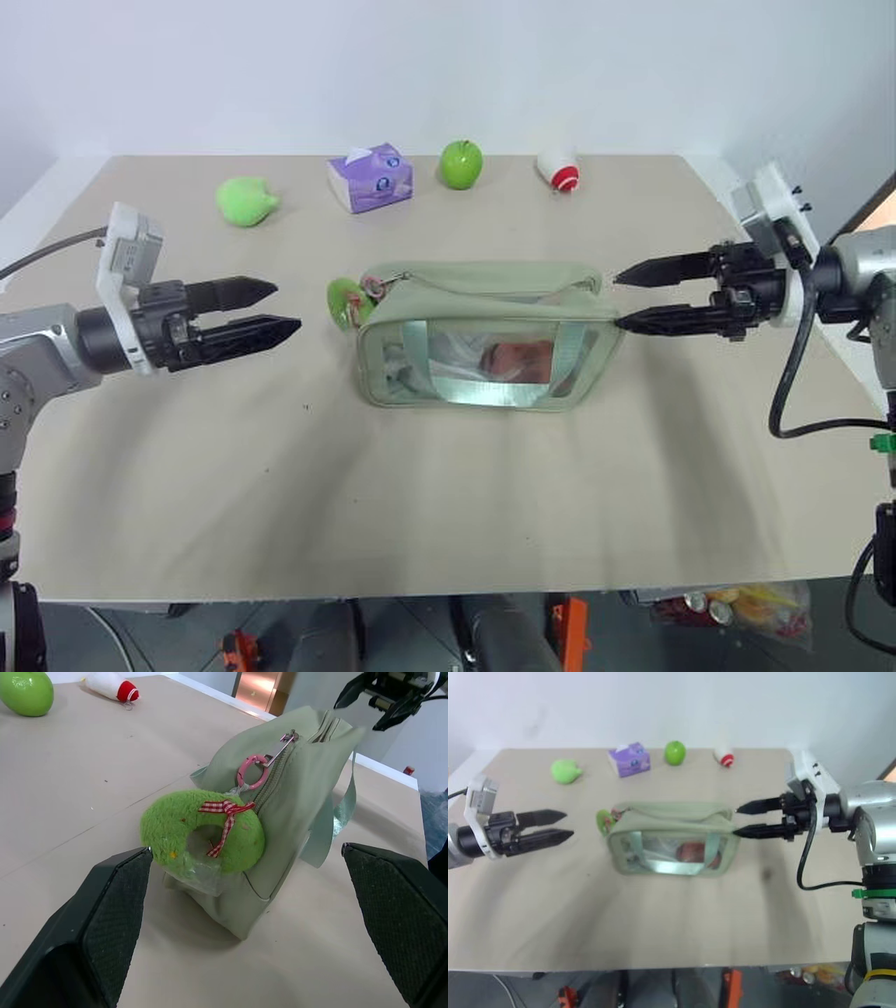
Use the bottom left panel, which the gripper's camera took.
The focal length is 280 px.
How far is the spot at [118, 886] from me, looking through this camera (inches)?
Looks like 2.9 inches.
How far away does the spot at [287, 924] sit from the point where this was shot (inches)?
I'd say 10.4 inches.
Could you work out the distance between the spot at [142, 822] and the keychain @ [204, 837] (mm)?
About 38 millimeters apart.
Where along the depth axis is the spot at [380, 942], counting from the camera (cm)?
Its depth is about 8.0 centimeters.
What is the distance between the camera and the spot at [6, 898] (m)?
Roughly 0.214 meters.
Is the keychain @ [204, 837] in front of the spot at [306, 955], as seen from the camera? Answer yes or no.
Yes
